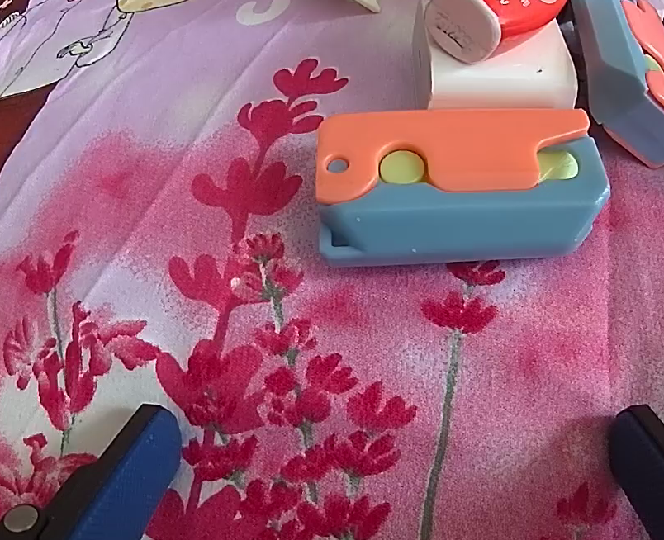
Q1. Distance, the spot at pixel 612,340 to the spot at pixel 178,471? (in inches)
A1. Looks like 4.0 inches.

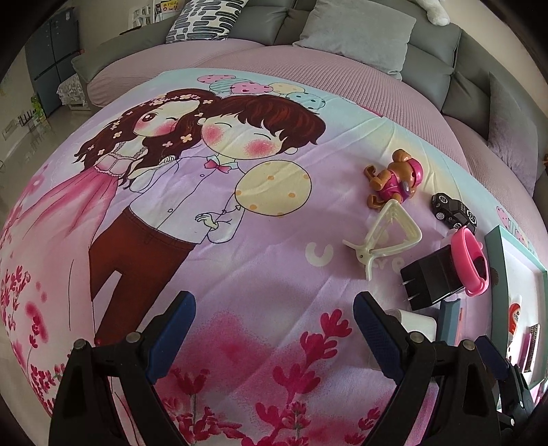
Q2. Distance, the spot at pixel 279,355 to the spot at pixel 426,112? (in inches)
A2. Looks like 24.3 inches.

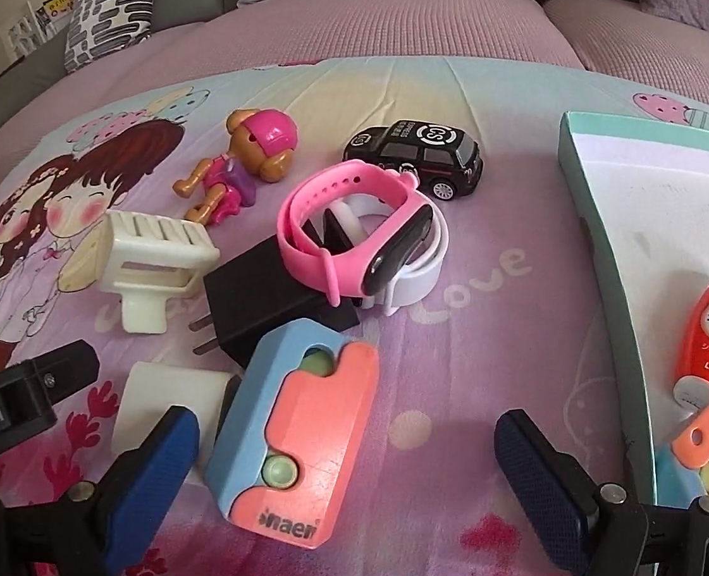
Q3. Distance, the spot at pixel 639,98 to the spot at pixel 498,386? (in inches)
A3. Looks like 10.7 inches.

